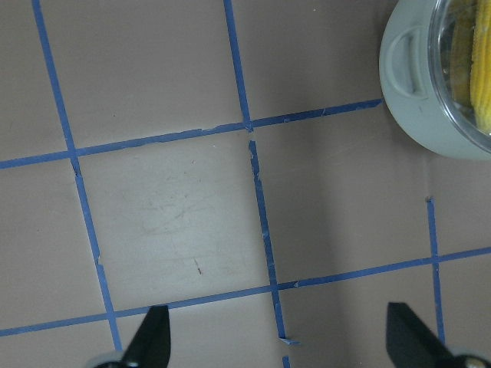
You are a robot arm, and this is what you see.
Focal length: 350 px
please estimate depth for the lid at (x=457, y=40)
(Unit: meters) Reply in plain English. The camera is 0.406 m from the lid at (x=457, y=40).
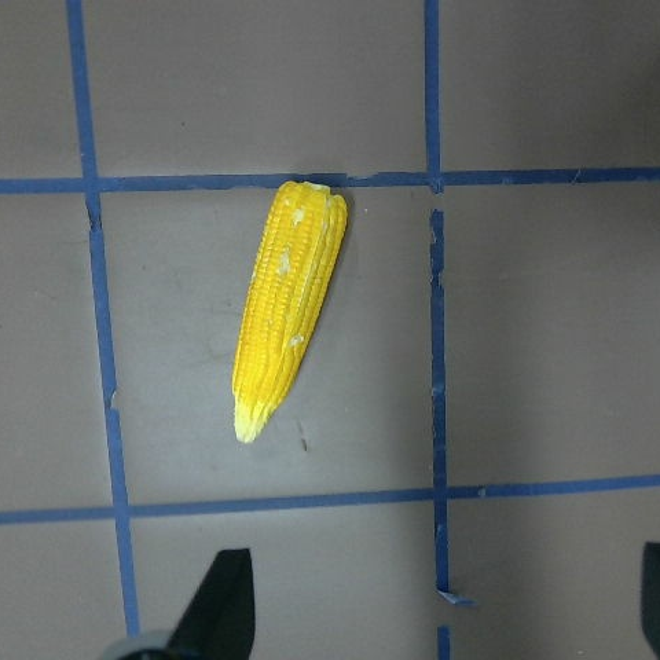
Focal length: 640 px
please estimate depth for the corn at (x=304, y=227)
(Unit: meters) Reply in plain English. The camera is 0.399 m from the corn at (x=304, y=227).
